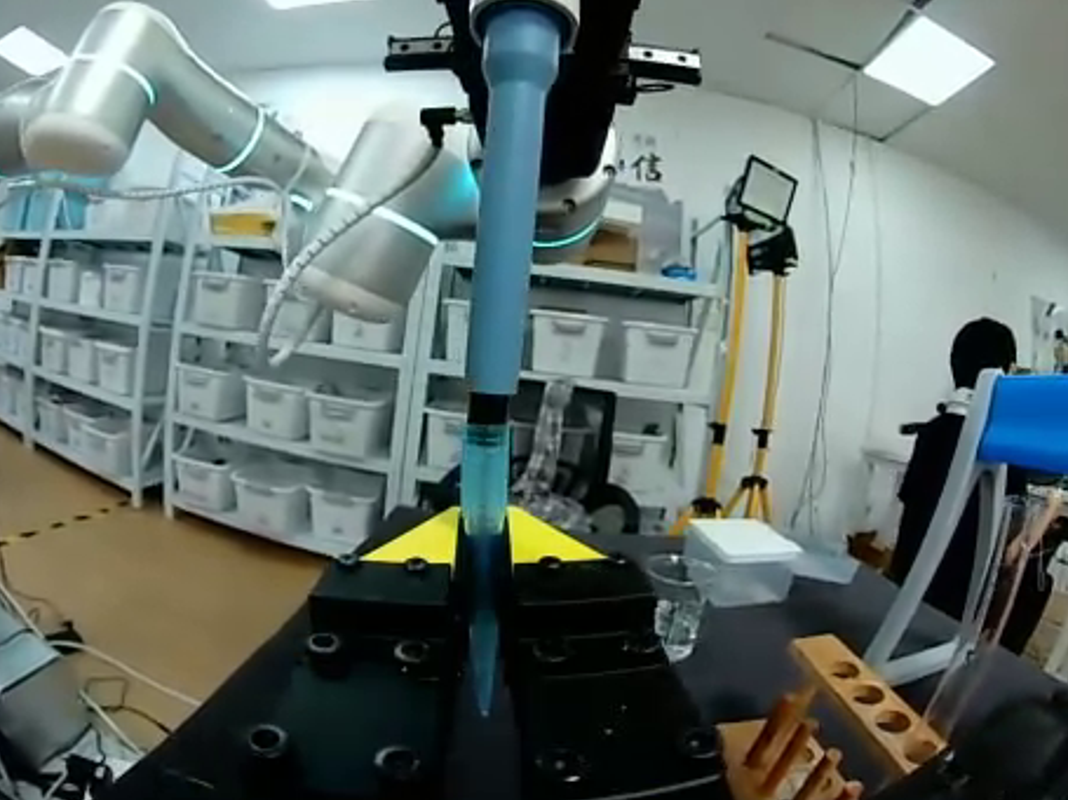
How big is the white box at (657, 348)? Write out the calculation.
Actual size ≈ 22.3 cm
Edges: (653, 383), (660, 324)
Size in pixels = sqrt((660 - 653)^2 + (383 - 324)^2) = 59 px
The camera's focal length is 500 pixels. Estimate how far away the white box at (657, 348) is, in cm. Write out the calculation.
Distance = focal length * actual size / size in pixels = 500 * 22.3 / 59 = 189.0 cm
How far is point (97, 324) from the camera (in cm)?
240.1
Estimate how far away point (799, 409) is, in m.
2.168
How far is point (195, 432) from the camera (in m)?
2.223
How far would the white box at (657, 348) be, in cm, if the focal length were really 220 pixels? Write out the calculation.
Distance = focal length * actual size / size in pixels = 220 * 22.3 / 59 = 83.2 cm
